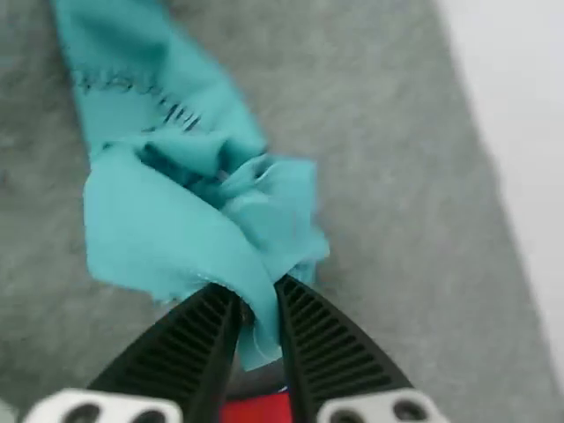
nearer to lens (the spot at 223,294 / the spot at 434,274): spot at 223,294
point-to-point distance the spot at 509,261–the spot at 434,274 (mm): 127
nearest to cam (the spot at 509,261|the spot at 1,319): spot at 1,319
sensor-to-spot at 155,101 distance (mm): 266
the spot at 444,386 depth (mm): 444
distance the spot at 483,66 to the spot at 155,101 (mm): 343
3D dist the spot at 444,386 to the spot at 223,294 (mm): 415
